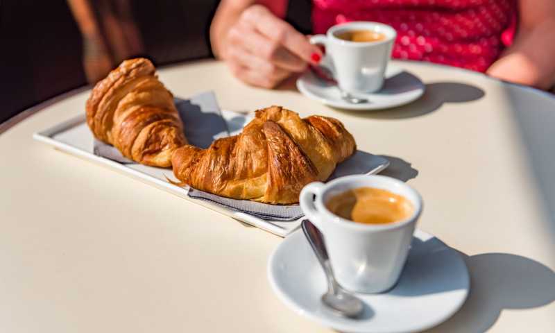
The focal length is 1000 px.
<question>How far is the metal teaspoon at x=334, y=288 from me, looking through this camera? (Unit: m) Reply in plain English.</question>
<answer>Roughly 0.617 meters from the viewpoint.</answer>
<question>I'm trying to figure out if the white saucer at x=377, y=100 or the golden brown croissant at x=266, y=157 is closer to the camera. Which? Reply in plain English.</question>
<answer>Should be the golden brown croissant.</answer>
<question>The length of the white saucer at x=377, y=100 is what? (Unit: m) Reply in plain English.</question>
<answer>Around 0.114 meters long.</answer>
